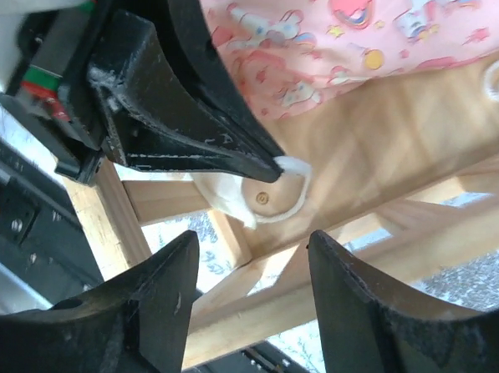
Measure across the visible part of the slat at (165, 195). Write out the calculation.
Real size ≈ 2.6 cm
Opposite edges: (162, 181), (172, 218)
Apparent size = sqrt((172 - 162)^2 + (218 - 181)^2) = 38 px
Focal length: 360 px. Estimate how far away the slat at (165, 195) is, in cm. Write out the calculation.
Distance = focal length * real size / apparent size = 360 * 2.6 / 38 = 24.6 cm
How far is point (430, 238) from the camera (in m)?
0.14
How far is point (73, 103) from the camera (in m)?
0.10
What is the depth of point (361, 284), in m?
0.09
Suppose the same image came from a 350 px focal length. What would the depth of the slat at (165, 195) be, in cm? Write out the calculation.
Distance = focal length * real size / apparent size = 350 * 2.6 / 38 = 23.9 cm
